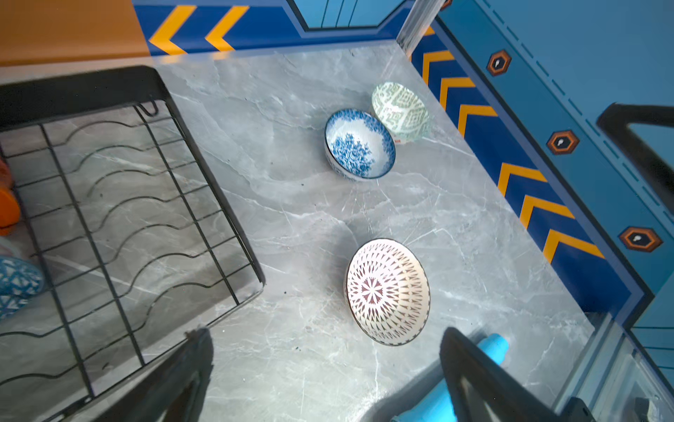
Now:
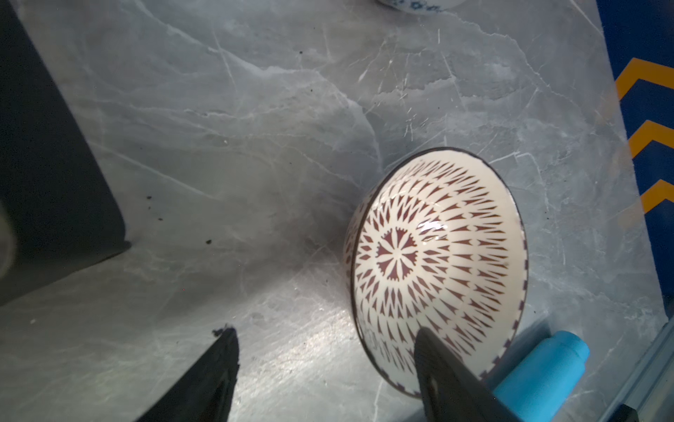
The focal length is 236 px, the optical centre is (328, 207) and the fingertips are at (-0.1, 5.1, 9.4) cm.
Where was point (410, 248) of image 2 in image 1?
[378, 287]
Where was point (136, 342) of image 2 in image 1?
[259, 340]
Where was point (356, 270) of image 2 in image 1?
[351, 298]
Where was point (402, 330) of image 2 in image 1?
[378, 326]
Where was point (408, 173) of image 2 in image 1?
[366, 250]
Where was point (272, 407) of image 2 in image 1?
[319, 378]
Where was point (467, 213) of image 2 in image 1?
[400, 264]
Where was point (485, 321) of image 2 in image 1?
[415, 318]
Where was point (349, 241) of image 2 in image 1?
[345, 285]
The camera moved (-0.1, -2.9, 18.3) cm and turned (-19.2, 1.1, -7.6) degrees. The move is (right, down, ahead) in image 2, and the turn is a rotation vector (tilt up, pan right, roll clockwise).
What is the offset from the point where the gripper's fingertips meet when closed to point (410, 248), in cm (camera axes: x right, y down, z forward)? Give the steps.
In image 1: (378, 287)
Lens distortion: small
With the camera's turn undone = (378, 287) rotated by (19.2, -1.1, 7.6) degrees = (365, 210)
Shift in x = 365 - 410 = -45 px
Pixels from centre = 365 - 328 = 37 px
Depth = (focal length × move right - pixels from centre × move ahead) / shift = (236 × (-0.1) - 37 × 18.3) / (-45) = (-23.6 - 677.1) / (-45) = -700.7 / (-45) = 15.6 cm
Right of the camera ≈ 5.4 cm
Down from the camera ≈ 2.5 cm
Offset = (right, down, depth) - fingertips = (5.4, 2.5, 15.6) - (-0.1, 5.1, 9.4) = (5.5, -2.6, 6.2) cm
Is that point where the fingertips would close? no
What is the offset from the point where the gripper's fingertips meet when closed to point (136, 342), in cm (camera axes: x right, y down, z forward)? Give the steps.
In image 1: (259, 340)
Lens distortion: small
With the camera's turn undone = (259, 340) rotated by (19.2, -1.1, 7.6) degrees = (252, 241)
Shift in x = 252 - 136 = 116 px
Pixels from centre = 252 - 328 = -76 px
Depth = (focal length × move right - pixels from centre × move ahead) / shift = (236 × (-0.1) - (-76) × 18.3) / 116 = (-23.6 - (-1390.8)) / 116 = 1367.2 / 116 = 11.8 cm
Right of the camera ≈ -9.6 cm
Down from the camera ≈ 6.3 cm
Offset = (right, down, depth) - fingertips = (-9.6, 6.3, 11.8) - (-0.1, 5.1, 9.4) = (-9.5, 1.2, 2.4) cm
Is that point where the fingertips would close? no
